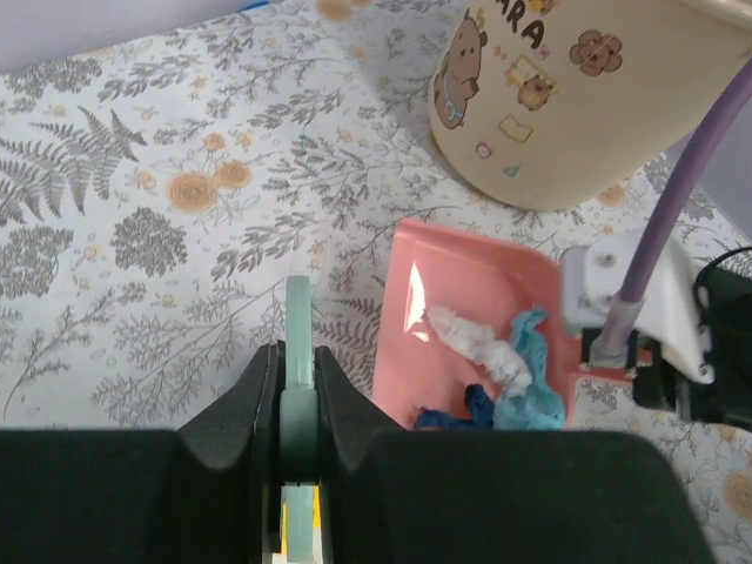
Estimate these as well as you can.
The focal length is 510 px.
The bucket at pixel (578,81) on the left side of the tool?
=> no
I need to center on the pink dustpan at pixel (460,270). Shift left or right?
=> right
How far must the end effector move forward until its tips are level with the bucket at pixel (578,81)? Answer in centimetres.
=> 25.1 cm
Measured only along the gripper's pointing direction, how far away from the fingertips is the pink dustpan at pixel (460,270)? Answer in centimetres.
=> 16.8 cm
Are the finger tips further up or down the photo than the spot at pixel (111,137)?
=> down
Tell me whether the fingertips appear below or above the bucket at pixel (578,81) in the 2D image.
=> below
